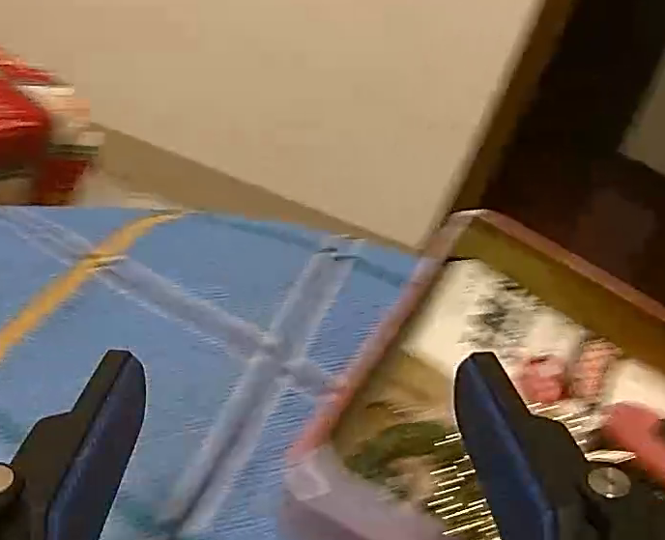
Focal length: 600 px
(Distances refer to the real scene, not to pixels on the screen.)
Please determine how far apart the spot at (377, 111) and the spot at (533, 141) are. Reply in plain English.
Answer:
A string stretched from the spot at (377, 111) to the spot at (533, 141) would measure 176.2cm.
Please give distance of the spot at (92, 79) from the spot at (645, 434). Reply in plain English.
Answer:
A straight line from the spot at (92, 79) to the spot at (645, 434) would be 132.7cm long.
How distant is the spot at (523, 71) from the spot at (601, 417)? Reply in plain English.
Answer:
A straight line from the spot at (601, 417) to the spot at (523, 71) would be 101.2cm long.
If you measured from the camera, would the spot at (645, 434) or the spot at (601, 417) be closer? Reply in plain English.
Answer:
Depth-wise, of the spot at (645, 434) and the spot at (601, 417), the nearer is the spot at (645, 434).
Could you estimate how far the spot at (464, 140) is from the camera? Reply in plain English.
Answer:
The camera's distance to the spot at (464, 140) comes out to 119.9cm.
Less than 80cm from the camera: is that where the spot at (377, 111) is? (yes/no)
Answer:
No
